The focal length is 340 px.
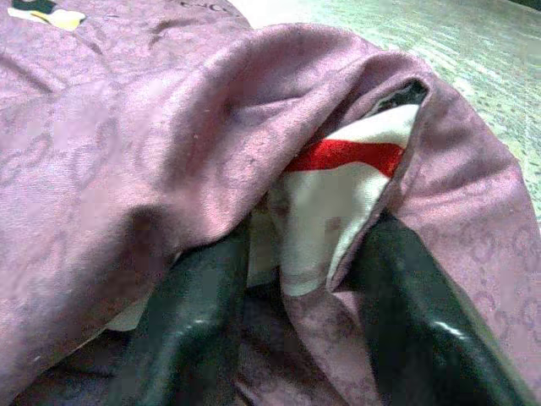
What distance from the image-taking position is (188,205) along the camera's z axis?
0.226ft

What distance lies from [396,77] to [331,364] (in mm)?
77

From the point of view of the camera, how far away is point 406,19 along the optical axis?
0.827 meters

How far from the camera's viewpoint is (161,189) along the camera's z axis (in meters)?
0.065

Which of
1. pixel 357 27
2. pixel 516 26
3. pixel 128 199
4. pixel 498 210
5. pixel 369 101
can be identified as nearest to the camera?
pixel 128 199

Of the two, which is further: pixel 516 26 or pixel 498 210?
pixel 516 26

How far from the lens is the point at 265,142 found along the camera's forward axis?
0.246 ft

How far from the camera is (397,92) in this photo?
8.1 centimetres

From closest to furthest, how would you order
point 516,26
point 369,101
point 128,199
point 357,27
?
point 128,199, point 369,101, point 357,27, point 516,26

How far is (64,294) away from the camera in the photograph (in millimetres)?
63

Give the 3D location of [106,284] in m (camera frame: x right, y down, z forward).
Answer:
(-0.031, 0.016, 0.066)

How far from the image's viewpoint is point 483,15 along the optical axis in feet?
3.203

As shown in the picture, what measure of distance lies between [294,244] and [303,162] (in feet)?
0.072

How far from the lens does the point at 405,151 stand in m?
0.078

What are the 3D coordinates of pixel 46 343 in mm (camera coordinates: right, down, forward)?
(-42, 27, 65)

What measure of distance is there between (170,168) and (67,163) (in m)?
0.039

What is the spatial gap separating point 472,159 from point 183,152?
8.7 centimetres

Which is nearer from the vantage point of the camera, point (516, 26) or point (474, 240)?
point (474, 240)

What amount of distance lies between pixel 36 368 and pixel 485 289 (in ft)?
0.387

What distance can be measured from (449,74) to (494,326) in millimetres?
555

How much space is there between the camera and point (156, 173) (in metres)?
0.065

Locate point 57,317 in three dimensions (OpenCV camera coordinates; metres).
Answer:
(-0.039, 0.021, 0.064)

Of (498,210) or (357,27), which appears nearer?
(498,210)
